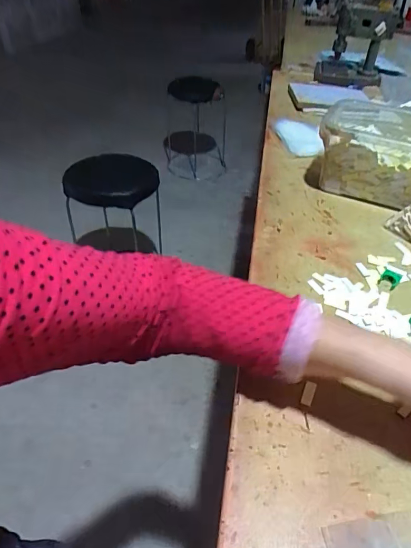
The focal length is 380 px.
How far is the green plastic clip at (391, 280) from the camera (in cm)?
53.5
